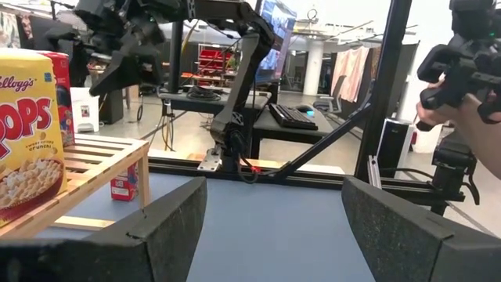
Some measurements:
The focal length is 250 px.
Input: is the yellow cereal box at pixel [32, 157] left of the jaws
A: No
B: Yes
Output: B
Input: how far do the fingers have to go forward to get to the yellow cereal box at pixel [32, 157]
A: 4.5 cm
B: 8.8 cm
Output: B
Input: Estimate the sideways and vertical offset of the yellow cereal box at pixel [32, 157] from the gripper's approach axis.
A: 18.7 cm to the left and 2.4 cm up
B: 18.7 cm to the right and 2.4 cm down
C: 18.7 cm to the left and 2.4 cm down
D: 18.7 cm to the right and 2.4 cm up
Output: C
